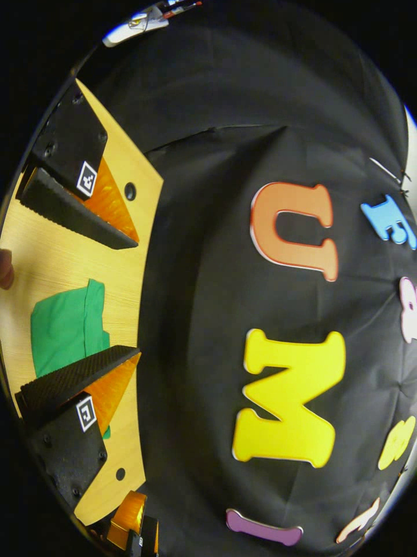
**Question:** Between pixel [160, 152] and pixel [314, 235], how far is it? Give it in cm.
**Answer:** About 66.9 centimetres.

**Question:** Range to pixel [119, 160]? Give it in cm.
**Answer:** It's 37.1 centimetres away.

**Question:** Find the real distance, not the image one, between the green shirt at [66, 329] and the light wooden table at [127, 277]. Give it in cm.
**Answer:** About 23.7 centimetres apart.

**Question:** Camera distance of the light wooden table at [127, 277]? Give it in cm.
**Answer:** Close to 45.0 centimetres.

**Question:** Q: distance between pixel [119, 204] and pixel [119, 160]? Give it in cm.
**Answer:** 43.7 centimetres

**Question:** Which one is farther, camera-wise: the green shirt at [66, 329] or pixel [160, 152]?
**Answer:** It would be pixel [160, 152].

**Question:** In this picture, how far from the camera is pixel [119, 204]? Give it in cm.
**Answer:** 10.0 centimetres.

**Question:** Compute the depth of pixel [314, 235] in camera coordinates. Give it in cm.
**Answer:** Its depth is about 36.9 centimetres.

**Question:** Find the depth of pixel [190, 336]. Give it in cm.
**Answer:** It's about 43.7 centimetres away.

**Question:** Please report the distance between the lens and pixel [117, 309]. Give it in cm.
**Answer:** Its depth is about 41.6 centimetres.

